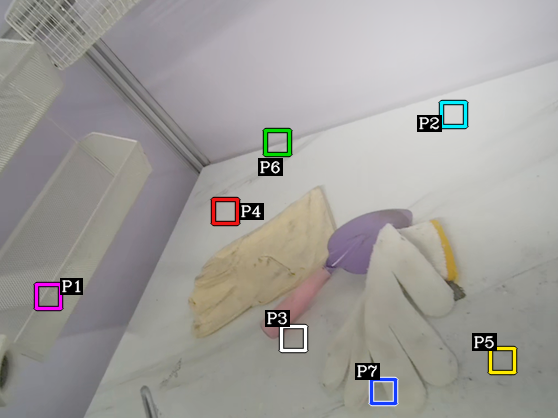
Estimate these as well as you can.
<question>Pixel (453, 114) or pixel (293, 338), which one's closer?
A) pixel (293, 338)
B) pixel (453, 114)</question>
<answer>A</answer>
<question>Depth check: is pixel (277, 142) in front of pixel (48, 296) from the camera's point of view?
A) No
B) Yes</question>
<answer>A</answer>
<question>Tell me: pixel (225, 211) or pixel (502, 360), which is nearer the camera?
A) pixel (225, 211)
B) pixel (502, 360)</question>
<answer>B</answer>
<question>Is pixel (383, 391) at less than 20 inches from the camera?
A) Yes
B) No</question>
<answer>A</answer>
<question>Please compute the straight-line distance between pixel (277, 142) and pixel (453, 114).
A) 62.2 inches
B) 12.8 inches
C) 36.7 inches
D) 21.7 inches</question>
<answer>B</answer>
